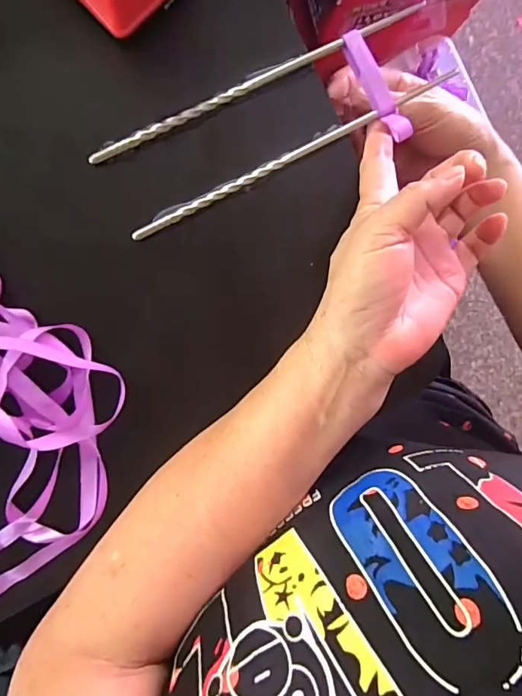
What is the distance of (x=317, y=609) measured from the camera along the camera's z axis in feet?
0.71

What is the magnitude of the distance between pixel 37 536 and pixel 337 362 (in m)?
0.21

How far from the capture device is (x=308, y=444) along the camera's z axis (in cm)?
25.5

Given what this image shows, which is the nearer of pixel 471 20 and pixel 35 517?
pixel 35 517

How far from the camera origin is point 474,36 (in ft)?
3.35

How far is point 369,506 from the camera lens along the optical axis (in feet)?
0.77

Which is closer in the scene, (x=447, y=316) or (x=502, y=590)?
(x=502, y=590)

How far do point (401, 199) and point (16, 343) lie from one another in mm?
220

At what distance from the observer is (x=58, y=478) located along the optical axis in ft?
0.98

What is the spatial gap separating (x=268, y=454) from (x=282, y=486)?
22mm

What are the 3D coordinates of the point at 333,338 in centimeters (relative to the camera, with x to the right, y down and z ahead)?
(3.8, -0.5, 24.5)

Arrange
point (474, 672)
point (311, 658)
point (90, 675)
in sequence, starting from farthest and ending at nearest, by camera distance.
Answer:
1. point (90, 675)
2. point (311, 658)
3. point (474, 672)

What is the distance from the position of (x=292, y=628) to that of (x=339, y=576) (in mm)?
29

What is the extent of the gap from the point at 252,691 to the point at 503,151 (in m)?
0.36

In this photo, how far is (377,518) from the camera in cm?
22.9

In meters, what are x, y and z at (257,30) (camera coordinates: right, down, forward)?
(-0.002, -0.205, 0.289)

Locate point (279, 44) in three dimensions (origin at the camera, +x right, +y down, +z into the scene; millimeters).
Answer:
(12, -191, 282)

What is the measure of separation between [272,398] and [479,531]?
0.11 meters

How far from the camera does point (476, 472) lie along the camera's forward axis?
0.790 feet

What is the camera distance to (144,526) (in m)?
0.26

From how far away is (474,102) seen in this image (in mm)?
620

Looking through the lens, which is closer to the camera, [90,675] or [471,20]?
[90,675]

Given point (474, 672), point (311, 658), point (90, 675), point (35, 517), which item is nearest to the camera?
point (474, 672)
